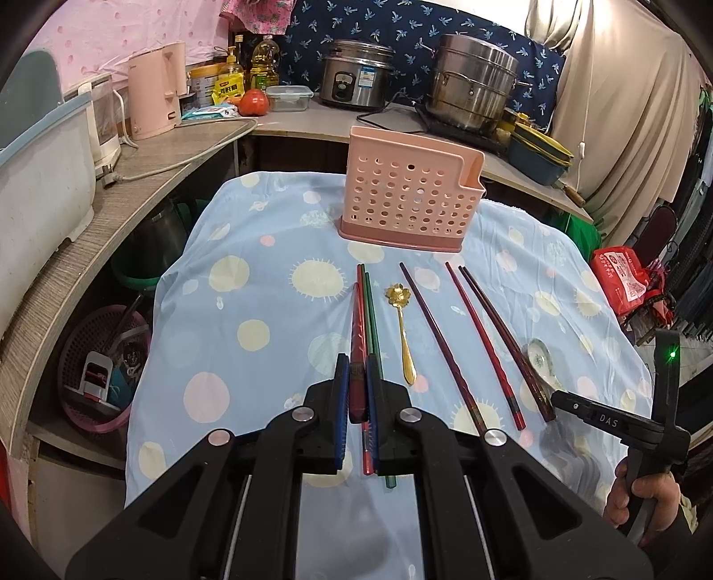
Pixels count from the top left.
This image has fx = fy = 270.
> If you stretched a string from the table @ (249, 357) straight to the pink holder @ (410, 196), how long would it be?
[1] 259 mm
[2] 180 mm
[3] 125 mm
1
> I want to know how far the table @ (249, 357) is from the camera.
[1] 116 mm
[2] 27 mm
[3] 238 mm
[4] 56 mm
3
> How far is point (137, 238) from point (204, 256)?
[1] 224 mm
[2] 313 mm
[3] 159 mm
2
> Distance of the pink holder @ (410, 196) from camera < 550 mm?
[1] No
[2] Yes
2
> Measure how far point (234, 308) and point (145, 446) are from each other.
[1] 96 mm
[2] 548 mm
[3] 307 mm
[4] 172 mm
4
